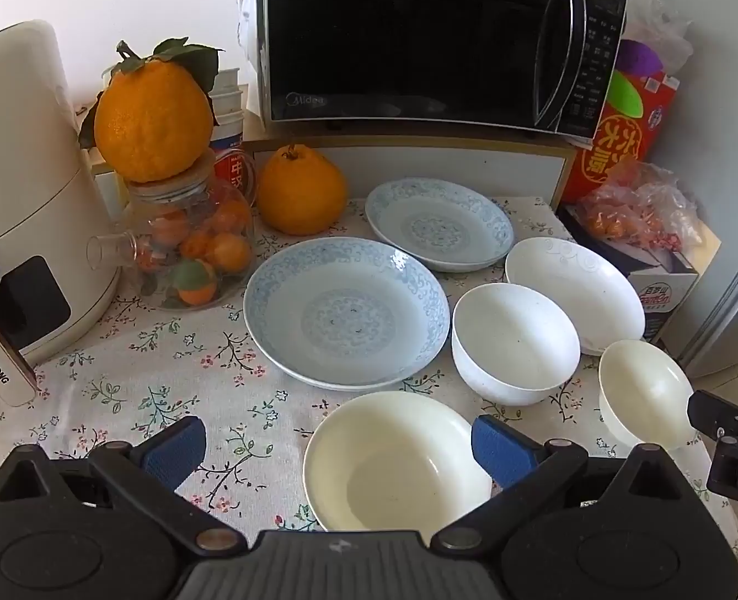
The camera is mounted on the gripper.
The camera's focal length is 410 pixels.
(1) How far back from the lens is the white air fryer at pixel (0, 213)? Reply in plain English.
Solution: The camera is separated from the white air fryer at pixel (0, 213) by 0.202 m.
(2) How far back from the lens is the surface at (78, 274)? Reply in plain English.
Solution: The camera is separated from the surface at (78, 274) by 0.289 m.
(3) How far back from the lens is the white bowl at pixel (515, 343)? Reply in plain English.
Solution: The camera is separated from the white bowl at pixel (515, 343) by 0.367 m.
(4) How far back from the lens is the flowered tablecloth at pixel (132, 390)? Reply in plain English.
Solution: The camera is separated from the flowered tablecloth at pixel (132, 390) by 0.287 m.
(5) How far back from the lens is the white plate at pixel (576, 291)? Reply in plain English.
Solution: The camera is separated from the white plate at pixel (576, 291) by 0.431 m.
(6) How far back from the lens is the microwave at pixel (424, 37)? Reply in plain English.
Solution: The camera is separated from the microwave at pixel (424, 37) by 0.375 m.
